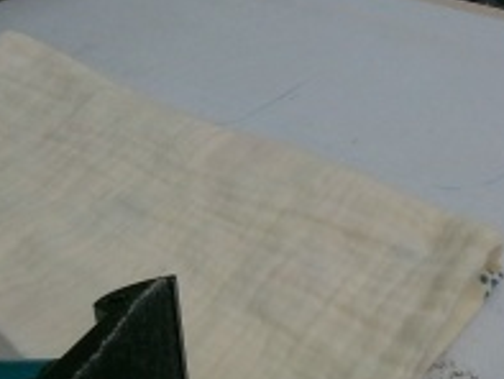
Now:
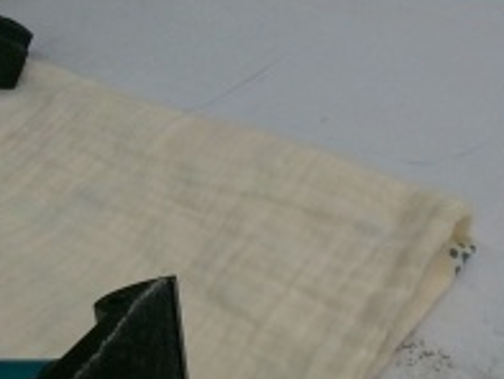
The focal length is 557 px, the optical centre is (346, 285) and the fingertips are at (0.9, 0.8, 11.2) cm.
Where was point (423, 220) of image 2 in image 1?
[457, 247]
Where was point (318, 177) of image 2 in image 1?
[356, 199]
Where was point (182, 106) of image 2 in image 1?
[217, 119]
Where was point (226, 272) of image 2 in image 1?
[266, 286]
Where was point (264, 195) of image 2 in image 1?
[303, 214]
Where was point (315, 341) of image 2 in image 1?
[354, 358]
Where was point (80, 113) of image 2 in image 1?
[119, 120]
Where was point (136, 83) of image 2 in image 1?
[173, 94]
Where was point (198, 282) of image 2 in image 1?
[238, 295]
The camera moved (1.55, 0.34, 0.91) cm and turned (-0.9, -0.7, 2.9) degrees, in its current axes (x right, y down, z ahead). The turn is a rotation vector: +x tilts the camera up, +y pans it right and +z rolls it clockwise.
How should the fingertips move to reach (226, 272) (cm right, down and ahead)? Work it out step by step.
In image 1: (266, 286)
Lens distortion: small
Without the rotation = (266, 286) rotated by (0.9, 0.7, -2.9) degrees = (273, 281)
Parallax in x = 273 - 226 = 47 px
Pixels from centre = 273 - 346 = -73 px
Depth = (focal length * move right - pixels from centre * move ahead) / parallax = (557 * 1.55 - (-73) * 0.91) / 47 = (863.35 - (-66.43)) / 47 = 929.78 / 47 = 19.8 cm
Right of the camera = (x - centre x) * depth / focal length = (226 - 346) * 19.8 / 557 = -4.3 cm
Down from the camera = (y - centre y) * depth / focal length = (272 - 285) * 19.8 / 557 = -0.5 cm
From the fingertips = (right, down, depth) - fingertips = (-4.3, -0.5, 19.8) - (0.9, 0.8, 11.2) = (-5.2, -1.3, 8.6) cm
Between the fingers? no
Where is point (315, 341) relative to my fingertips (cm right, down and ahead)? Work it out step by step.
In image 1: (354, 358)
Lens distortion: small
Without the rotation = (354, 358) rotated by (0.9, 0.7, -2.9) degrees = (364, 348)
Parallax in x = 364 - 315 = 49 px
Pixels from centre = 364 - 346 = 18 px
Depth = (focal length * move right - pixels from centre * move ahead) / parallax = (557 * 1.55 - 18 * 0.91) / 49 = (863.35 - 16.38) / 49 = 846.97 / 49 = 17.3 cm
Right of the camera = (x - centre x) * depth / focal length = (315 - 346) * 17.3 / 557 = -1.0 cm
Down from the camera = (y - centre y) * depth / focal length = (341 - 285) * 17.3 / 557 = 1.7 cm
From the fingertips = (right, down, depth) - fingertips = (-1.0, 1.7, 17.3) - (0.9, 0.8, 11.2) = (-1.9, 0.9, 6.1) cm
Between the fingers? no
